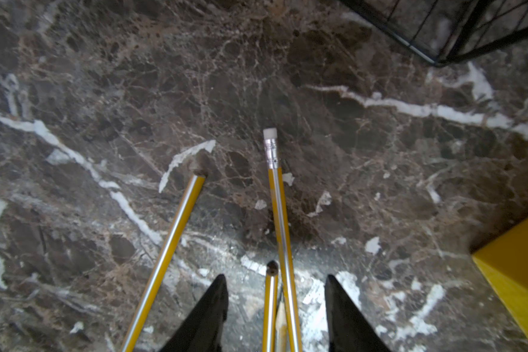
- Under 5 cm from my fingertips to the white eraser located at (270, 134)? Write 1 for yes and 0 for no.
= 0
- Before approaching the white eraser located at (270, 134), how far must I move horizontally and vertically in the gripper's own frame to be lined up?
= left: 0.3 cm, then up: 5.6 cm
